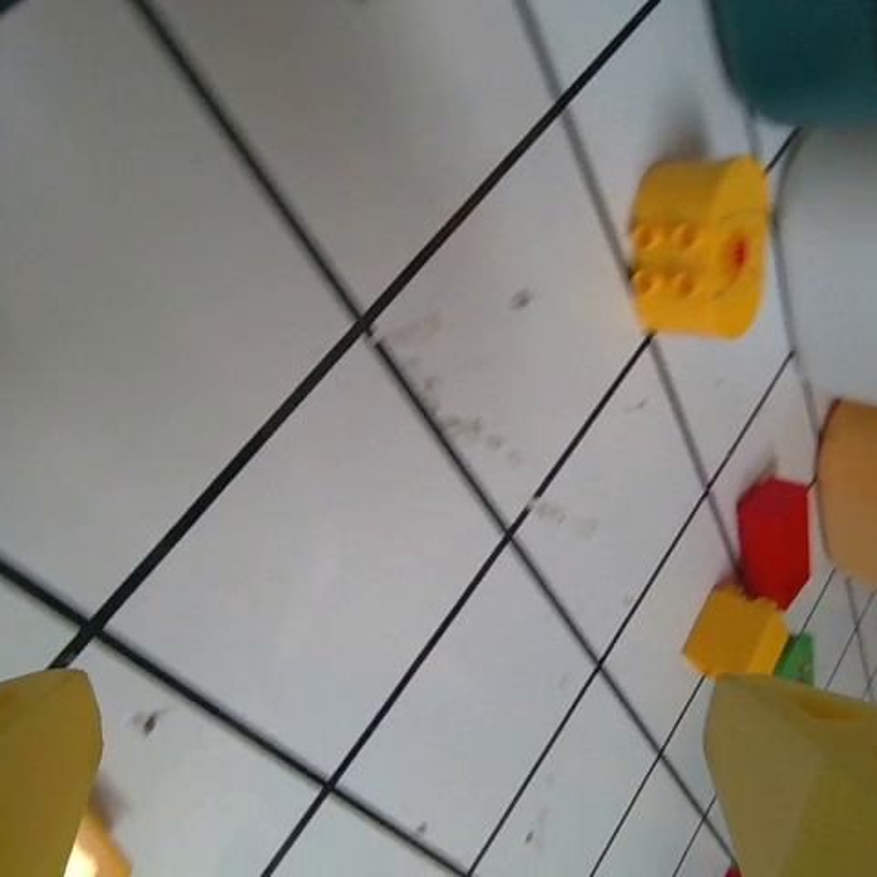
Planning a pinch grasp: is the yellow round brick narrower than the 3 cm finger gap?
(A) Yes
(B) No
B
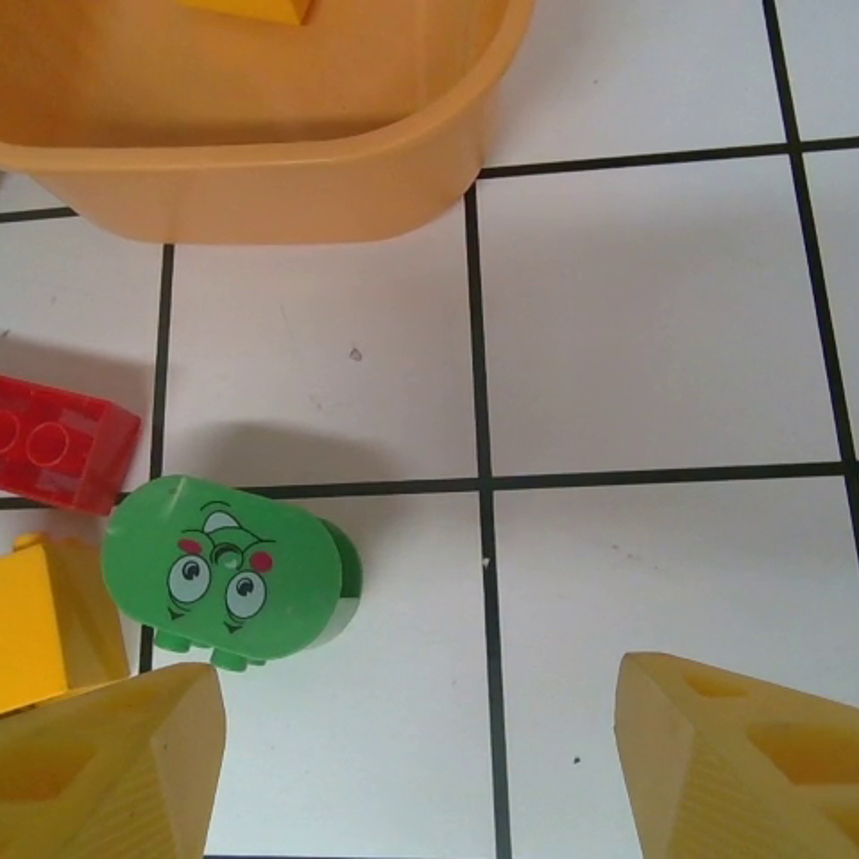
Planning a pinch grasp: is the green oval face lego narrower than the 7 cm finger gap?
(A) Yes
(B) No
A
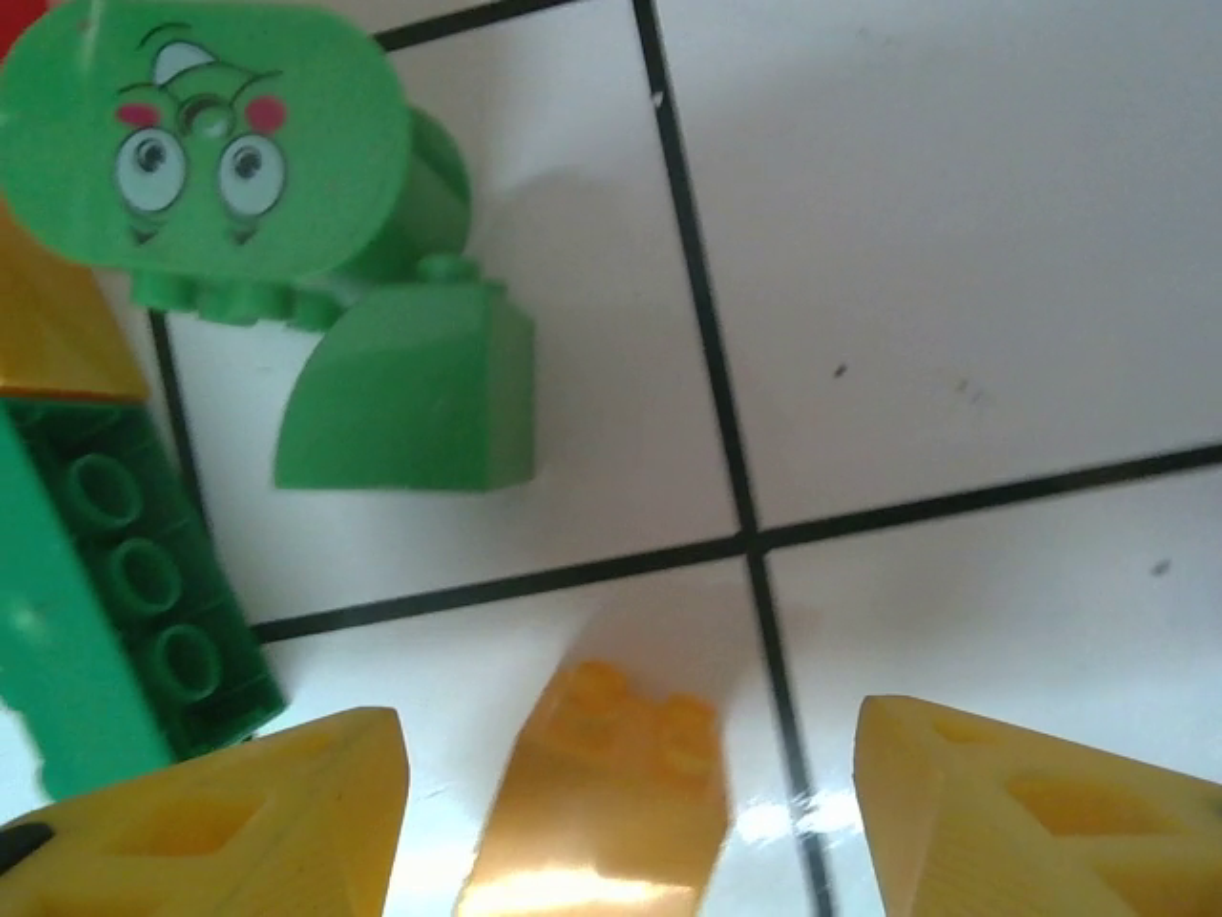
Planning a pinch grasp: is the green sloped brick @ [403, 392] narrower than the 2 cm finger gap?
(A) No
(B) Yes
A
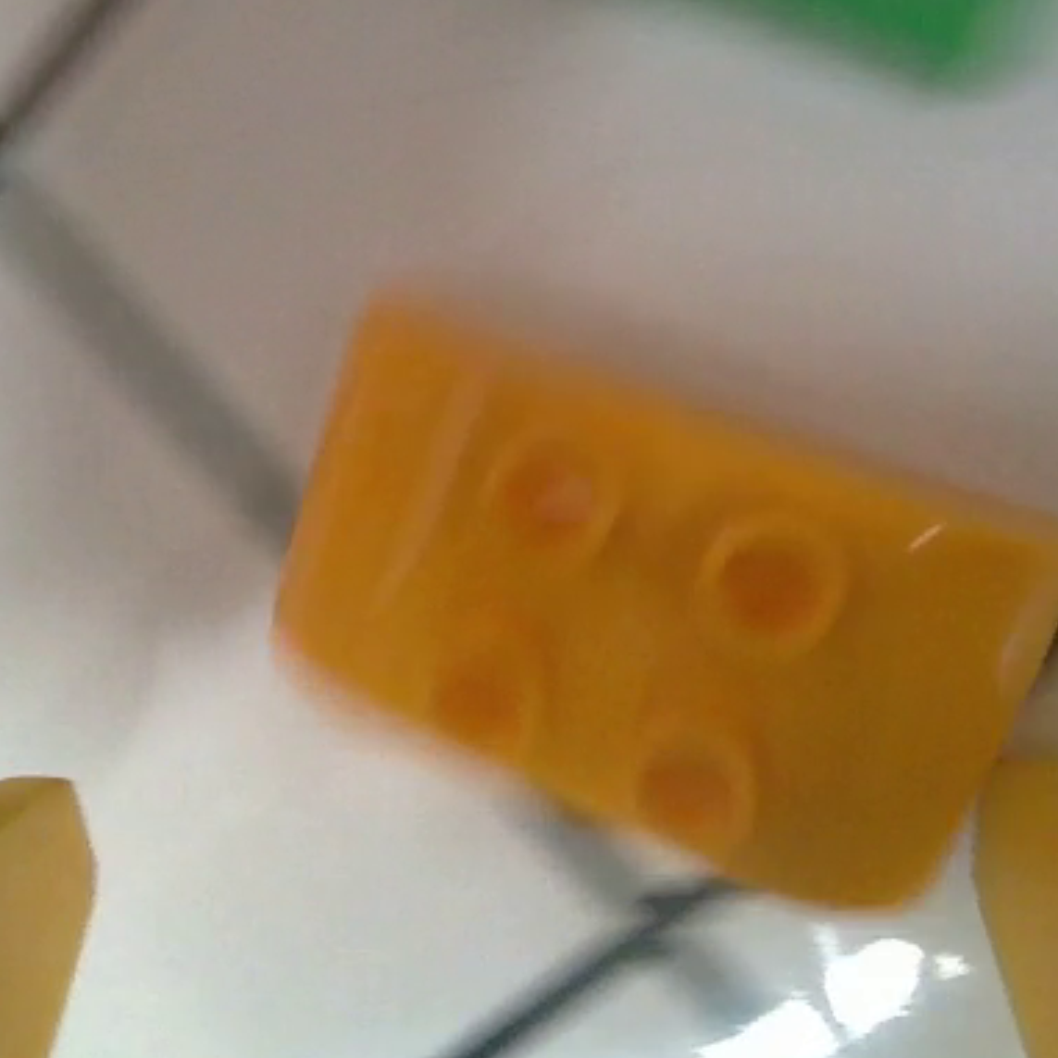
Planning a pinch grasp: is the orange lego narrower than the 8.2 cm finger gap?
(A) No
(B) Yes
B
